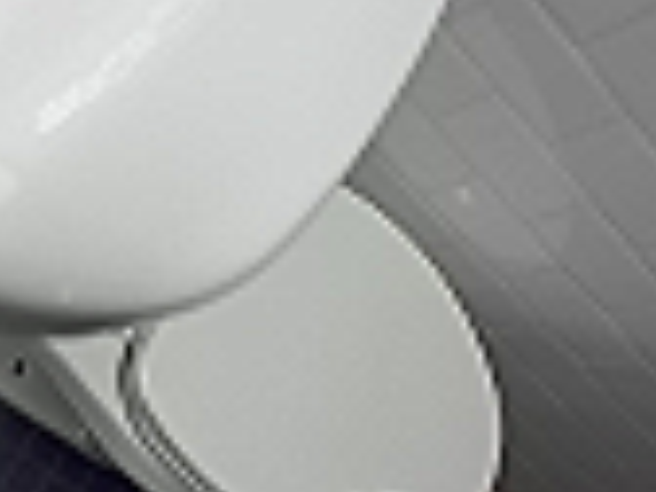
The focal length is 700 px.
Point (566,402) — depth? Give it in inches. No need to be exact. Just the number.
38
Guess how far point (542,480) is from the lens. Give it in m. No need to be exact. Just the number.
1.18
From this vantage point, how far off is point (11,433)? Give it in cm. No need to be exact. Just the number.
91
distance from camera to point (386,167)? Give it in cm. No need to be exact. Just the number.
76
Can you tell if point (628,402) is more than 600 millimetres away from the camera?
Yes.
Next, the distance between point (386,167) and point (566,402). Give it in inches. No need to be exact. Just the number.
17
